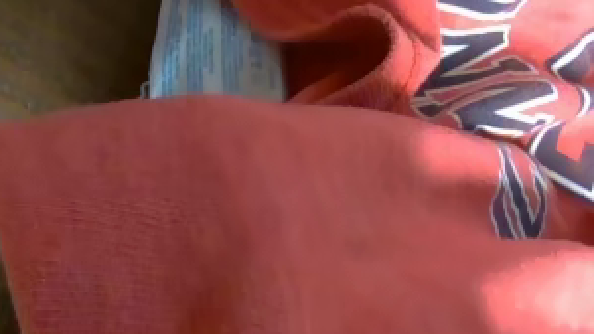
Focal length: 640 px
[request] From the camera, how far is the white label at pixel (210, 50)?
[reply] About 16.6cm.
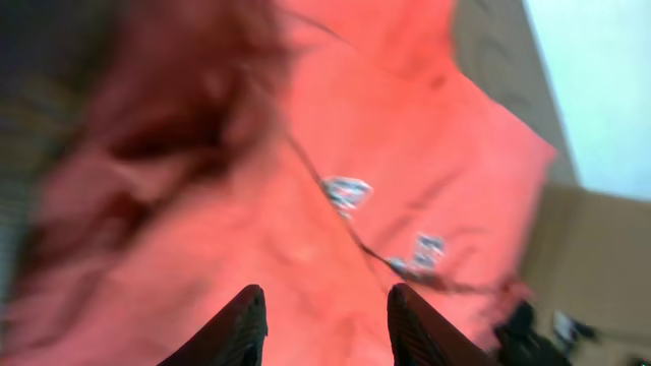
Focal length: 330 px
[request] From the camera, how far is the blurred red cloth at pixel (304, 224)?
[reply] About 22.1cm.
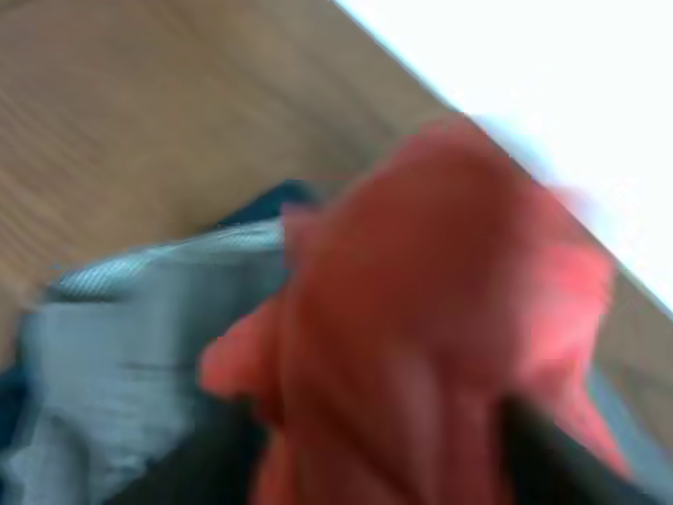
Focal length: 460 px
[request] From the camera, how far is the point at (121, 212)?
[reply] About 28.3cm.
